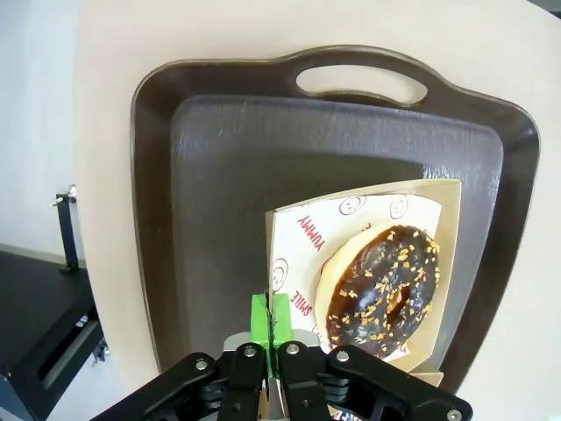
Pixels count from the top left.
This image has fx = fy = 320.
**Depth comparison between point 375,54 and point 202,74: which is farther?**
Point 202,74.

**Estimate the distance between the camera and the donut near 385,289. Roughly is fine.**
17 centimeters.

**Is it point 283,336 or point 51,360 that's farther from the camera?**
Point 51,360.

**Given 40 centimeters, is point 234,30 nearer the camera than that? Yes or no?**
Yes.

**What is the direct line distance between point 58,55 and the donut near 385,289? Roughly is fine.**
132 centimeters.

